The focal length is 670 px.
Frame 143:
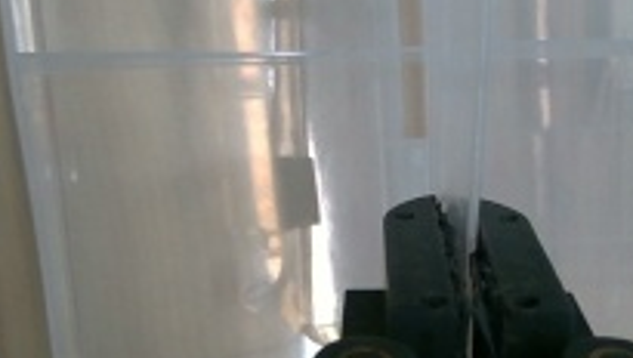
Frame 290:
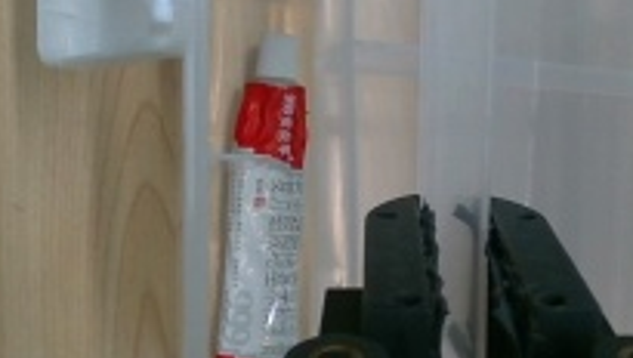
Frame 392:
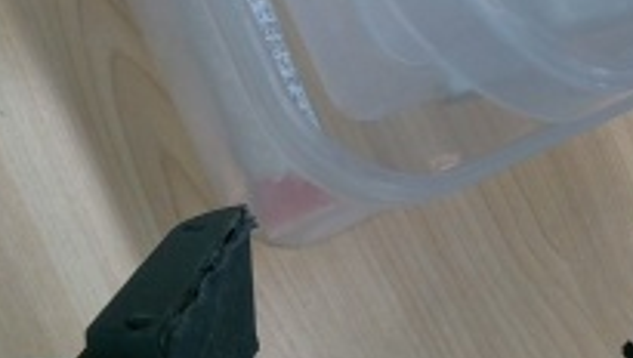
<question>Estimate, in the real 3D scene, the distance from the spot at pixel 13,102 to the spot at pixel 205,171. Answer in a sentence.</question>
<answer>The Euclidean distance from the spot at pixel 13,102 to the spot at pixel 205,171 measures 6.3cm.</answer>
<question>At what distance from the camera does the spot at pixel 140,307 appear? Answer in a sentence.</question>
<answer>Measured from the camera, the spot at pixel 140,307 is 7.5cm away.</answer>
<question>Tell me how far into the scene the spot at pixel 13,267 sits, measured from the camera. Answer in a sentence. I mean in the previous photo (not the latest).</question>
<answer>The estimated depth of the spot at pixel 13,267 from the camera is 23.3cm.</answer>
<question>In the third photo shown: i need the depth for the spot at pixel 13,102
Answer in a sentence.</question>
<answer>The scene depth at the spot at pixel 13,102 is 22.6cm.</answer>
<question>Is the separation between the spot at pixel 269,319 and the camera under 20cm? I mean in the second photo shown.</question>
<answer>no</answer>
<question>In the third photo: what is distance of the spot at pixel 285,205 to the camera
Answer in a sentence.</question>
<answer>Looking through the camera, the spot at pixel 285,205 is about 23.5cm away.</answer>
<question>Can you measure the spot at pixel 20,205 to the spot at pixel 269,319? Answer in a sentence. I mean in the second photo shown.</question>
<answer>The Euclidean distance from the spot at pixel 20,205 to the spot at pixel 269,319 measures 9.1cm.</answer>
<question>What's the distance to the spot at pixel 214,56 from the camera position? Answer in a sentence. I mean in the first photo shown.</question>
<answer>Looking through the camera, the spot at pixel 214,56 is about 27.1cm away.</answer>
